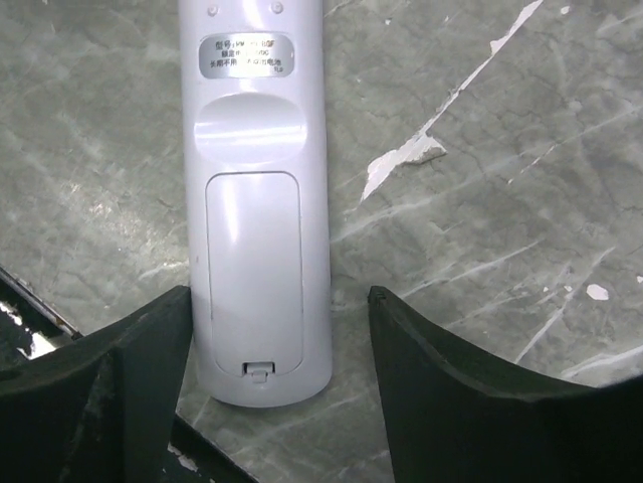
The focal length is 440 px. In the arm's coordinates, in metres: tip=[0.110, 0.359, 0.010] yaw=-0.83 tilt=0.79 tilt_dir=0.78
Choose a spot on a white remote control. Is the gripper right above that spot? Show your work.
White remote control: pixel (250, 39)
Spot straight below the gripper: (278, 294)
Error right in the picture ≈ -0.008 m
Error up in the picture ≈ 0.079 m
Picture right, in the arm's axes = (cos(yaw), sin(yaw)) = (cos(-0.83), sin(-0.83)) = (0.675, -0.738)
Picture up, in the arm's axes = (-sin(yaw), cos(yaw)) = (0.738, 0.675)
Move = error right × picture right + error up × picture up = -0.008 × (0.675, -0.738) + 0.079 × (0.738, 0.675) = (0.053, 0.059) m
Target = tip + move = (0.110, 0.359) + (0.053, 0.059) = (0.163, 0.418) m
Length of the move = √(0.053² + 0.059²) = 0.079 m
Lined up (within 0.02 m)? 0.079 ≥ 0.02, so no
